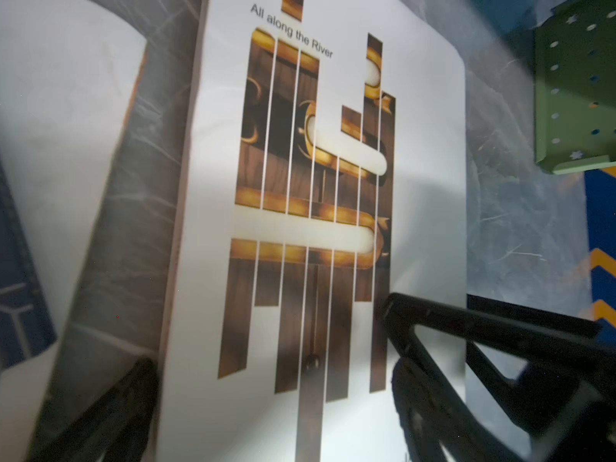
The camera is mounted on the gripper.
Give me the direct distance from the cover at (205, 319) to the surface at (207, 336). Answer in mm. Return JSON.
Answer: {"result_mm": 5}
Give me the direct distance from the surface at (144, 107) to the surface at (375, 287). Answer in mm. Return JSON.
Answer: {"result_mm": 124}
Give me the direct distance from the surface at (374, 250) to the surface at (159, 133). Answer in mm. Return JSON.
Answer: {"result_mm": 106}
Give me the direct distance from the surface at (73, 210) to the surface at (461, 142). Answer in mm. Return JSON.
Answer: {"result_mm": 214}
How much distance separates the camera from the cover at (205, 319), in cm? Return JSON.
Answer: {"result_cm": 8.3}
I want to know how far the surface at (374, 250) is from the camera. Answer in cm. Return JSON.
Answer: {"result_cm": 13.1}
